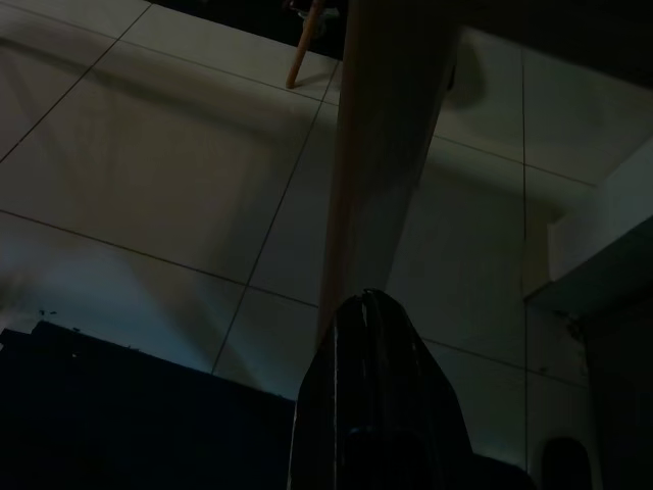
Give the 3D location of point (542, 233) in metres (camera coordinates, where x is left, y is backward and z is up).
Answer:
(-0.496, -0.930, 0.022)

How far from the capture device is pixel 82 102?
96.7cm

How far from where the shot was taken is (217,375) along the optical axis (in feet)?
2.40

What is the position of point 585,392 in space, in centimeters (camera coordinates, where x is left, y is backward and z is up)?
(-53.9, -84.4, -30.9)

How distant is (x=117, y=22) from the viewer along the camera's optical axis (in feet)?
3.66

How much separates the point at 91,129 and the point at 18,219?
0.854 feet

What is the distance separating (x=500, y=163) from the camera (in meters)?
1.11

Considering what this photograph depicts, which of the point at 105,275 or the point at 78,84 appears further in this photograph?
the point at 78,84

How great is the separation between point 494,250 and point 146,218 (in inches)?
30.91

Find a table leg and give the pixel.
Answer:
(357, 164)

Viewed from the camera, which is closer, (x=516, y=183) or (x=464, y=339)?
(x=464, y=339)

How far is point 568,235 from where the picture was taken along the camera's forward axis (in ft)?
2.74

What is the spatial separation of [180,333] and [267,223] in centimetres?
29.4

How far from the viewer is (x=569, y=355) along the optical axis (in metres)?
0.88

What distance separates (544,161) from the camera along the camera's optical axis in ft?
3.75

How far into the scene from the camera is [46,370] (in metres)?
0.68

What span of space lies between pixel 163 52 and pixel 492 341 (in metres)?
1.08

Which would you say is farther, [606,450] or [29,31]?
[29,31]
